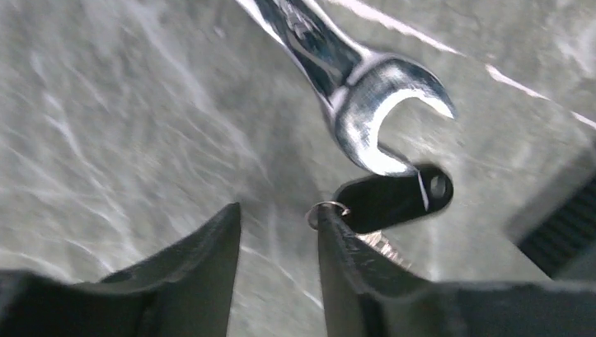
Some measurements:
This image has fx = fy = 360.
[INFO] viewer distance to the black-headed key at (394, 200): 15 centimetres
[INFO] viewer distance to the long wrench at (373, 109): 13 centimetres
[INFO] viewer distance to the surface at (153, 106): 14 centimetres
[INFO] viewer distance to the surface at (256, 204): 15 centimetres
